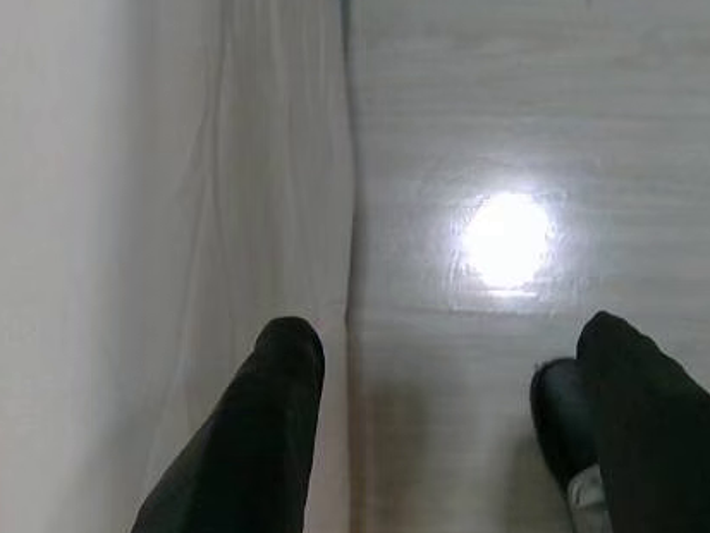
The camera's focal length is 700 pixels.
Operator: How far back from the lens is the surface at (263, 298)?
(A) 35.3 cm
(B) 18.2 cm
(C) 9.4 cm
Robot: (A)
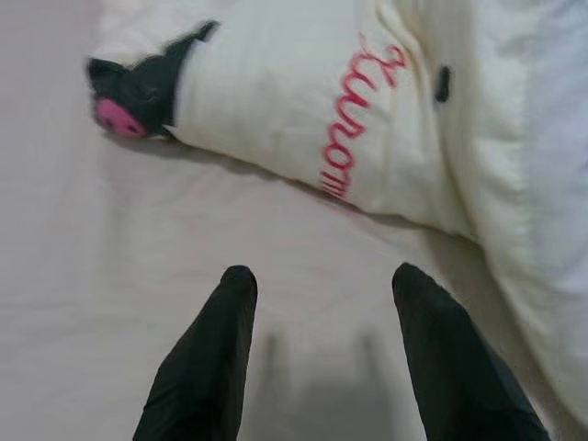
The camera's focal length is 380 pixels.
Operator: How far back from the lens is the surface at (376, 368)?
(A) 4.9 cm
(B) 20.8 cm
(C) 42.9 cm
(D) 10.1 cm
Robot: (B)
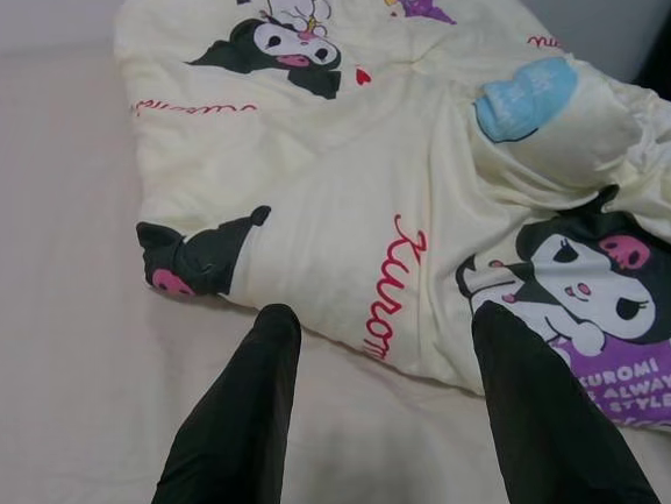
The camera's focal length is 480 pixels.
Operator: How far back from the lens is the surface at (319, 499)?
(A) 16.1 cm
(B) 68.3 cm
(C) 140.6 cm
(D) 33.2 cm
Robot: (D)
